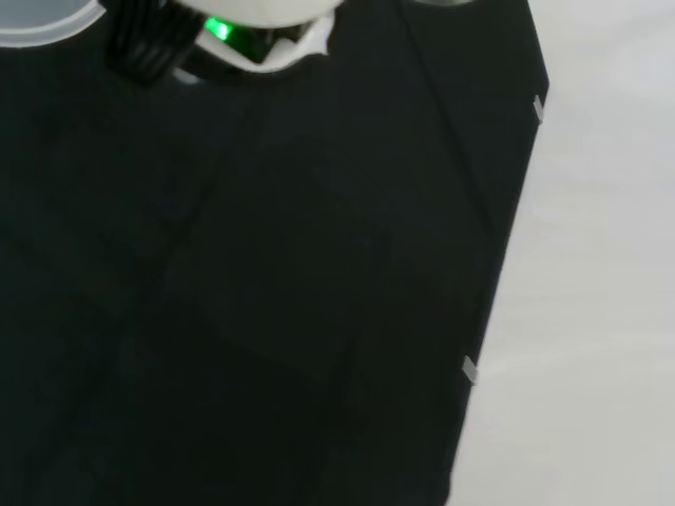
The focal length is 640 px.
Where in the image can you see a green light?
[218, 31]

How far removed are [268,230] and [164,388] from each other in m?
0.137

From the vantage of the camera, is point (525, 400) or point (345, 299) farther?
point (525, 400)

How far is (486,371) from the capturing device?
79.8 cm

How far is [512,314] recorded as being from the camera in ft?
2.700

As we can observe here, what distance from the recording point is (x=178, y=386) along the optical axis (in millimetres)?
400

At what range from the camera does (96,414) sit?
0.352 meters

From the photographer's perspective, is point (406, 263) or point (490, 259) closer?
point (406, 263)

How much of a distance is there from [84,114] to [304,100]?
19.7 cm

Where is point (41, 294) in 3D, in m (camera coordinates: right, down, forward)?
(-0.149, 0.020, 0.325)

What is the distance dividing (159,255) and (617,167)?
2.267ft

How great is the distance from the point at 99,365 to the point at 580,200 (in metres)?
0.698

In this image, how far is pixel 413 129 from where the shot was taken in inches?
25.94

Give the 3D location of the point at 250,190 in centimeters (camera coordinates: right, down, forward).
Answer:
(-6.3, -4.5, 45.3)

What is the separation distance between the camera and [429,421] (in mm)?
698

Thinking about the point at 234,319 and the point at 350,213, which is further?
the point at 350,213

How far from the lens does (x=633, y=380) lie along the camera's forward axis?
28.34 inches

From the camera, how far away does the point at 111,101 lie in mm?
357
